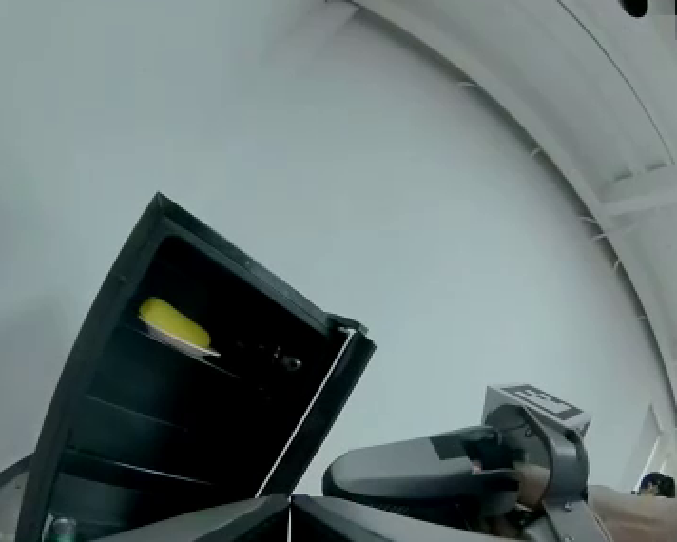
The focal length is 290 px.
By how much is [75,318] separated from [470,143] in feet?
6.237

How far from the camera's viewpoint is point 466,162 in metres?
1.494

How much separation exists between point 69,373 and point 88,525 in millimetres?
656

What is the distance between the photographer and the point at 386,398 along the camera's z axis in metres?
1.128

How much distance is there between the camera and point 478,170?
1.515 meters

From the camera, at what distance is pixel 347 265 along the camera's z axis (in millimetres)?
1152

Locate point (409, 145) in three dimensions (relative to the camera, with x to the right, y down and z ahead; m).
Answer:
(0.335, -0.591, 1.371)

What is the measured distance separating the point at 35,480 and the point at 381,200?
1.337 meters

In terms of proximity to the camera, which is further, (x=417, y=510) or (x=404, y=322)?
(x=404, y=322)

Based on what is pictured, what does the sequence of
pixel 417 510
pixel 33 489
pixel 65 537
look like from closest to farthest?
pixel 417 510 < pixel 33 489 < pixel 65 537

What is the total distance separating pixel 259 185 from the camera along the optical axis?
1070mm

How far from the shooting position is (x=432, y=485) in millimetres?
125

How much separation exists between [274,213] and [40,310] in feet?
2.767

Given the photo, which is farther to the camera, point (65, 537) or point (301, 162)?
point (301, 162)

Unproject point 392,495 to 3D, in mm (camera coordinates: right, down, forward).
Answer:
(34, 117, 124)

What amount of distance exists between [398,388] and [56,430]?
1.166 m

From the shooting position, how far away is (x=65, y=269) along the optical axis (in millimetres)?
623

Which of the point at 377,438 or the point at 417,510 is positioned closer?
the point at 417,510

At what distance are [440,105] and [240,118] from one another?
3.411 ft

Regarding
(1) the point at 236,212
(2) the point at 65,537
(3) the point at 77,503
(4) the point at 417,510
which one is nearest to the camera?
(4) the point at 417,510

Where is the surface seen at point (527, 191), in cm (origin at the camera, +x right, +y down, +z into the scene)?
(111.9, -51.7, 165.4)

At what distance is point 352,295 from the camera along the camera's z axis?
114.1 cm

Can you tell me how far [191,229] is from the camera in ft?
1.100
